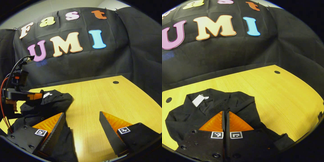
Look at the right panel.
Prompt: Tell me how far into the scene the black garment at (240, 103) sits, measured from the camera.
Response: 27.1 centimetres.

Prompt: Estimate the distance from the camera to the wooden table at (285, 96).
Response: 31.8 centimetres.

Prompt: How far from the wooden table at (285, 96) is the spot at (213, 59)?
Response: 60.9 centimetres.

